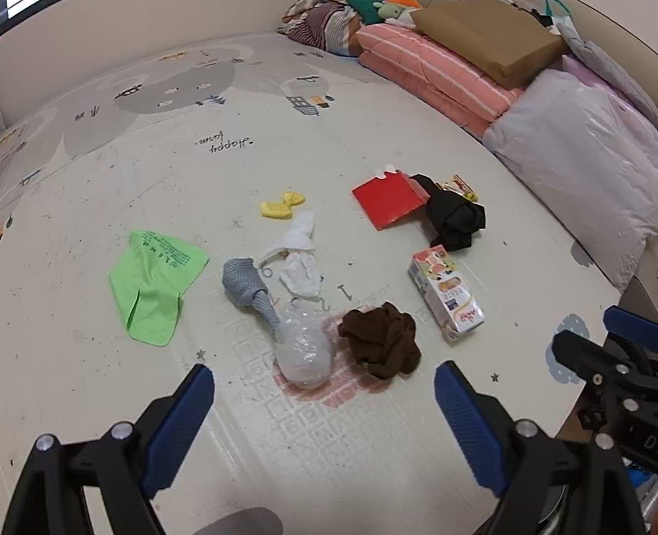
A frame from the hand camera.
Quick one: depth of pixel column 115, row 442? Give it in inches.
2.4 inches, roughly.
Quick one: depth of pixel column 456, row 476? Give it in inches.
10.6 inches, roughly.
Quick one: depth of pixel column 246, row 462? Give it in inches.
10.2 inches, roughly.
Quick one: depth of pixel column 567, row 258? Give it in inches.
19.9 inches, roughly.
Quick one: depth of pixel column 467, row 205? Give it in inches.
16.5 inches, roughly.
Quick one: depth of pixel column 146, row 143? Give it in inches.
20.3 inches, roughly.
